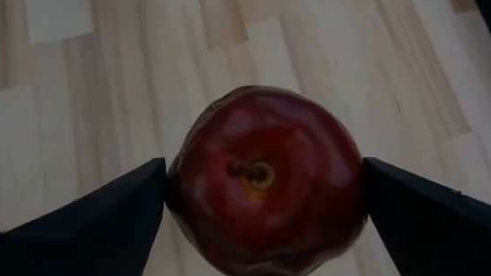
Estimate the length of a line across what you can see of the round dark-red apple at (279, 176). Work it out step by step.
True size ≈ 6.1 cm
Opposite edges: (184, 234), (348, 135)
Size in pixels = sqrt((348 - 184)^2 + (234 - 135)^2) = 192 px
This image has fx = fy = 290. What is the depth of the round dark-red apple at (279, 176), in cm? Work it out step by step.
Distance = focal length * true size / size in pixels = 290 * 6.1 / 192 = 9.2 cm
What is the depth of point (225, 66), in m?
0.183
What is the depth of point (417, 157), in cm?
17.2
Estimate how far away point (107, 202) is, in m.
0.071
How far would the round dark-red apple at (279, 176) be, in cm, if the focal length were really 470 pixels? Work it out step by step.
Distance = focal length * true size / size in pixels = 470 * 6.1 / 192 = 14.9 cm
